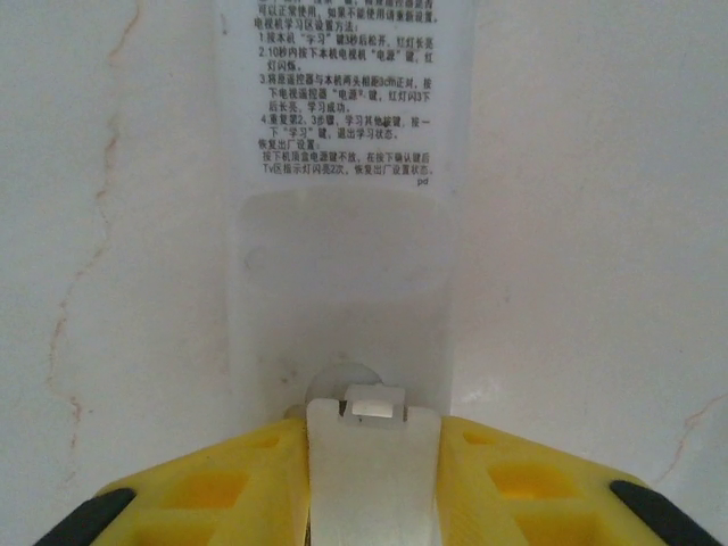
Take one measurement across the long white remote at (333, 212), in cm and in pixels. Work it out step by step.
Actual size ≈ 4.4 cm
Edges: (228, 212), (458, 212)
Size in the image = 458 - 228 = 230 px
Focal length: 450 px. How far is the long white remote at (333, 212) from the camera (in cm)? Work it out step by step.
Distance = focal length × actual size / size in the image = 450 × 4.4 / 230 = 8.6 cm
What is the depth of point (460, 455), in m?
0.07
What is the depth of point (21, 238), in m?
0.10
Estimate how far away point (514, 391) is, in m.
0.12
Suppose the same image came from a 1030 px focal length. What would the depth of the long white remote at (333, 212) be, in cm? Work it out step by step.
Distance = focal length × actual size / size in the image = 1030 × 4.4 / 230 = 19.7 cm
